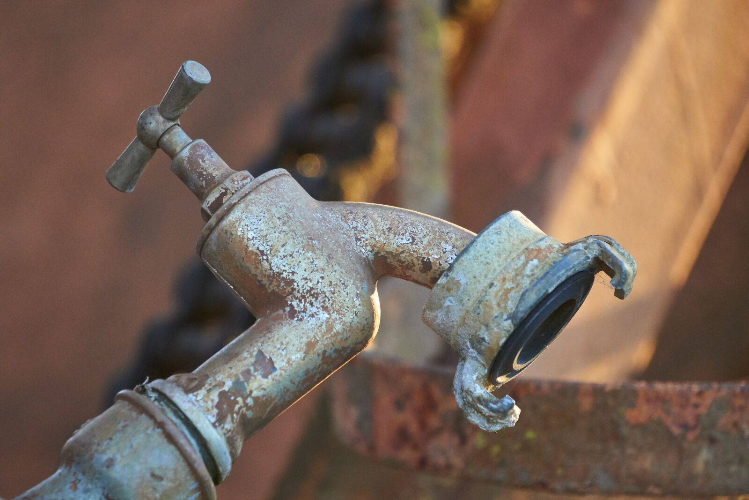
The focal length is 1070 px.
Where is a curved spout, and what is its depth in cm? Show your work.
Pixel: (402, 241)
Opposite edges: (327, 206), (455, 258)
Apparent span = sqrt((455 - 327)**2 + (258 - 206)**2) = 138 px
True span ~ 3.4 cm
Distance from the camera = focal length * true span / apparent span = 1070 * 3.4 / 138 = 26.4 cm
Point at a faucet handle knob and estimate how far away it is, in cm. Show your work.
Pixel: (157, 125)
Opposite edges: (114, 187), (201, 65)
Apparent span = sqrt((201 - 114)**2 + (187 - 65)**2) = 150 px
True span ~ 3.6 cm
Distance from the camera = focal length * true span / apparent span = 1070 * 3.6 / 150 = 25.7 cm
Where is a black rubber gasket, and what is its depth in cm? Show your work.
Pixel: (541, 326)
Opposite edges: (492, 380), (591, 272)
Apparent span = sqrt((591 - 492)**2 + (380 - 272)**2) = 147 px
True span ~ 3.4 cm
Distance from the camera = focal length * true span / apparent span = 1070 * 3.4 / 147 = 24.7 cm
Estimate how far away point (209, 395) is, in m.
0.240
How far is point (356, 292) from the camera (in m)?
0.258
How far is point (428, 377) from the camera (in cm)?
33.0
